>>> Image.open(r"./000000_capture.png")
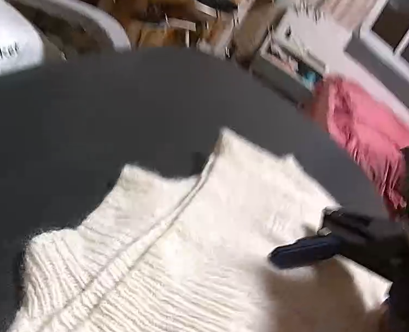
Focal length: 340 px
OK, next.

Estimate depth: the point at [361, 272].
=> 281 mm
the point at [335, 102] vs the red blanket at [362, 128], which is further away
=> the point at [335, 102]
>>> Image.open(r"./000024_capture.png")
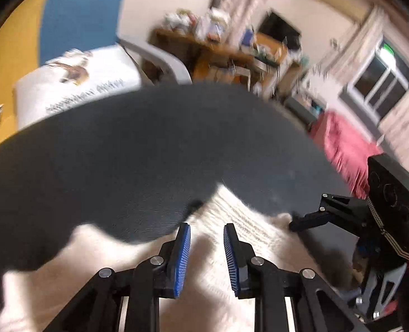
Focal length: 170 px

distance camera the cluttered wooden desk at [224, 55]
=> 811 mm
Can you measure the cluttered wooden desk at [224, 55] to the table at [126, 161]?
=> 900 mm
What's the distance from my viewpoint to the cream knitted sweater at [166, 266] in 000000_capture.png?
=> 196 mm
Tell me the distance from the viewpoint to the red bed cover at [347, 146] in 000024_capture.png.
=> 709 mm
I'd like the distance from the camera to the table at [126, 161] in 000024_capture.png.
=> 190 mm
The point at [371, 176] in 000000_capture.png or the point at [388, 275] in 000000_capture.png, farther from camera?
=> the point at [371, 176] in 000000_capture.png
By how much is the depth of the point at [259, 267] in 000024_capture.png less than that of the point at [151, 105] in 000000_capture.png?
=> 334 mm
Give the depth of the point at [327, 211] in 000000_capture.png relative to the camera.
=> 263 mm
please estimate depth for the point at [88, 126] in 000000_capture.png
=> 308 mm
